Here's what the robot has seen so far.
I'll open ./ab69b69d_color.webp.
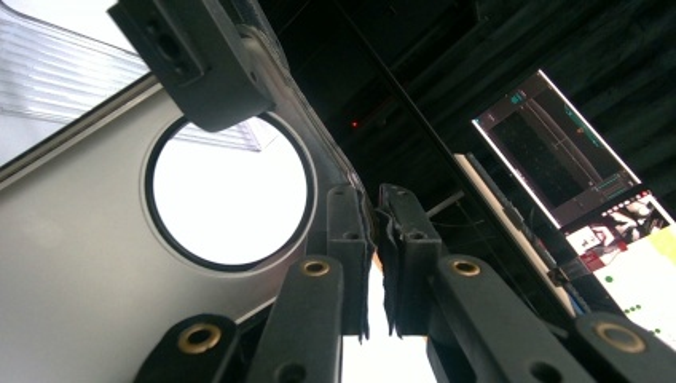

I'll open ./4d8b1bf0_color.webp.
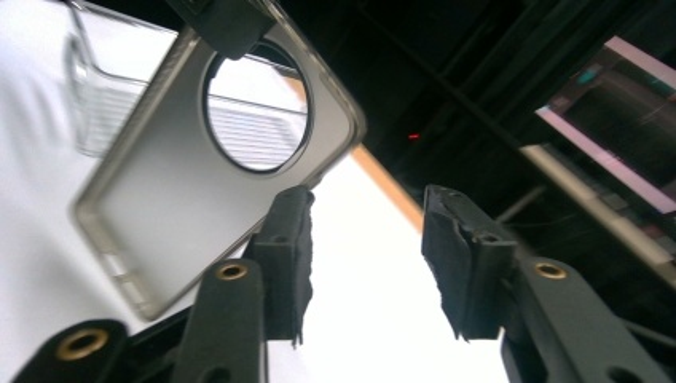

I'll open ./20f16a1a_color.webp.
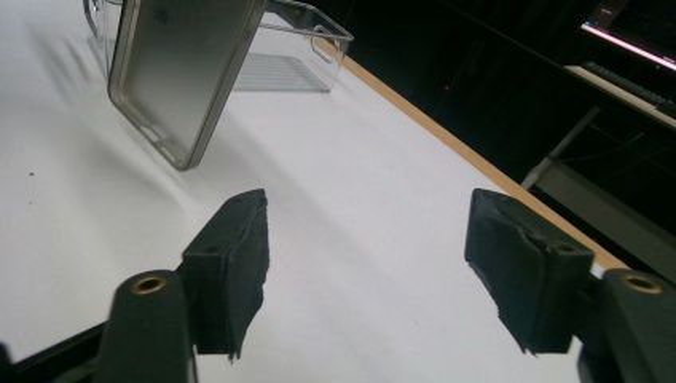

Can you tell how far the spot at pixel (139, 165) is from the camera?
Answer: From the viewpoint of this photo, the spot at pixel (139, 165) is 241 mm away.
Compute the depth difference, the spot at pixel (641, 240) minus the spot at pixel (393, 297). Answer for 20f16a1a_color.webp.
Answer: The spot at pixel (641, 240) is more remote from the camera than the spot at pixel (393, 297) by 1151 mm.
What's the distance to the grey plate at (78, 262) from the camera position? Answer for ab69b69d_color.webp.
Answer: The camera sees the grey plate at (78, 262) at a depth of 90 mm.
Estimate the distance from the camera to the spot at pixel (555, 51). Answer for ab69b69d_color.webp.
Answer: The estimated depth of the spot at pixel (555, 51) from the camera is 1475 mm.
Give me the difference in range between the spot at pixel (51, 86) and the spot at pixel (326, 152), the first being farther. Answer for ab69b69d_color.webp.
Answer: From the viewpoint, the spot at pixel (51, 86) is farther than the spot at pixel (326, 152) by approximately 153 mm.
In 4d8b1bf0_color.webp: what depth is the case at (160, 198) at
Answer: The camera's distance to the case at (160, 198) comes out to 174 mm.
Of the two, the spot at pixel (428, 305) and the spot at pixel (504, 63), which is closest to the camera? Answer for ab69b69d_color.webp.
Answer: Of the spot at pixel (428, 305) and the spot at pixel (504, 63), the camera is closer to the spot at pixel (428, 305).
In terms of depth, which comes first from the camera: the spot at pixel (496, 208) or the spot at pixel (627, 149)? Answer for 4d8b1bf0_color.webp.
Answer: Of the spot at pixel (496, 208) and the spot at pixel (627, 149), the one in front from the camera's view is the spot at pixel (627, 149).
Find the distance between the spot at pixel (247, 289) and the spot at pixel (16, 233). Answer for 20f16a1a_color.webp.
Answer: The segment joining the spot at pixel (247, 289) and the spot at pixel (16, 233) has a length of 174 mm.
